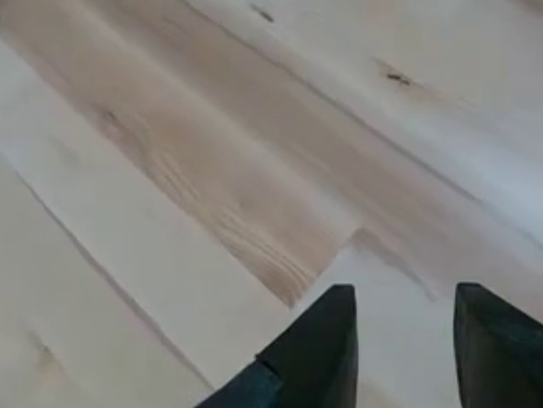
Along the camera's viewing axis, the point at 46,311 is 0.285 meters out.
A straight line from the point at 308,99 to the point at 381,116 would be 0.035 meters long.
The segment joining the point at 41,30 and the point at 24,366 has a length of 0.180 meters.
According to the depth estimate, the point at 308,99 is 0.261 meters from the camera.
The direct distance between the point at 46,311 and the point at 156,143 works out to 0.092 meters.
